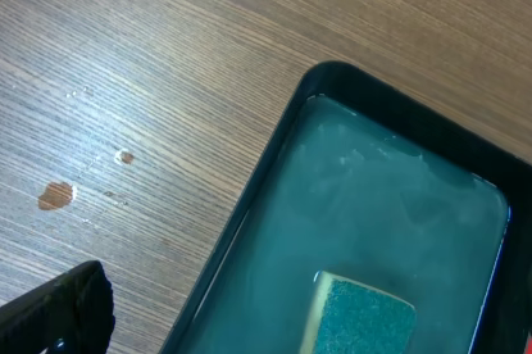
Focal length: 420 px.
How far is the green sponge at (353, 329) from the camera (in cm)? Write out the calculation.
Physical size ~ 5.7 cm
Edge pixels: (308, 318), (406, 343)
Apparent size = sqrt((406 - 308)**2 + (343 - 318)**2) = 101 px
Depth = focal length * physical size / apparent size = 420 * 5.7 / 101 = 23.7 cm
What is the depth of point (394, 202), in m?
0.282
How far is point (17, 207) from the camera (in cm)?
23.1
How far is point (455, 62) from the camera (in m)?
0.326
